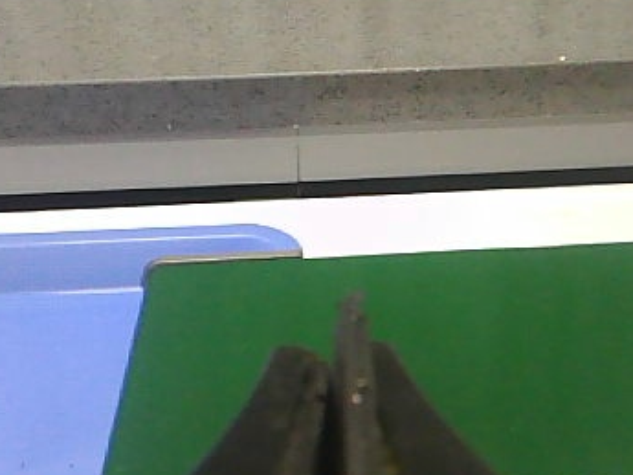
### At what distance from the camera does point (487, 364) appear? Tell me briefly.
Measured from the camera, point (487, 364) is 38.3 centimetres away.

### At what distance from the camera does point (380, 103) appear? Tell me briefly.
Measured from the camera, point (380, 103) is 59.2 centimetres away.

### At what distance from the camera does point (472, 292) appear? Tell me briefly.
Measured from the camera, point (472, 292) is 42.3 centimetres away.

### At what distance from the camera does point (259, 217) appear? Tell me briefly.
Measured from the camera, point (259, 217) is 61.1 centimetres away.

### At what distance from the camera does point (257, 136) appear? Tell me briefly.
Measured from the camera, point (257, 136) is 60.5 centimetres away.

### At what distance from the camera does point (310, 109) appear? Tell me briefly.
Measured from the camera, point (310, 109) is 59.3 centimetres away.

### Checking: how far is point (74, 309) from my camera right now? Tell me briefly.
From where the picture was taken, point (74, 309) is about 52.9 centimetres away.

